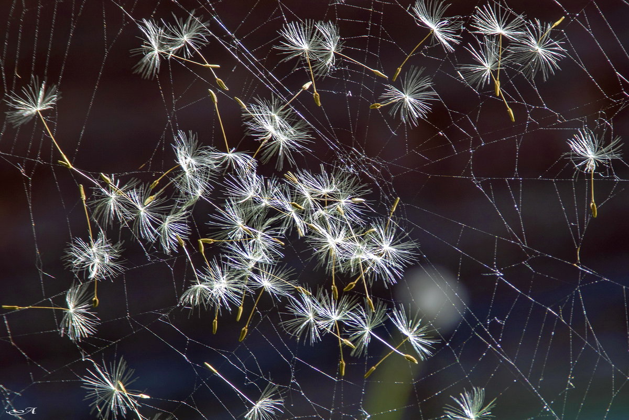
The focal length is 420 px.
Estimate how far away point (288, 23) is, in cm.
7.5
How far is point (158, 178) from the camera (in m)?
0.075
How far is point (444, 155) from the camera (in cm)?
7.9
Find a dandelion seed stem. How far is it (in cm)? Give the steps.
Pixel: (219, 118)
Edges: (210, 88), (228, 152)
Apparent size = √((228 − 210)² + (152 − 88)²) = 66 px
Actual size ≈ 1.1 cm
Distance from the camera = focal length × actual size / apparent size = 420 × 1.1 / 66 = 7.0 cm
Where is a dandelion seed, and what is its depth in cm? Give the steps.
Pixel: (592, 155)
Edges: (590, 129), (594, 217)
Apparent size = √((594 − 590)² + (217 − 129)²) = 88 px
Actual size ≈ 1.6 cm
Distance from the camera = focal length × actual size / apparent size = 420 × 1.6 / 88 = 7.6 cm
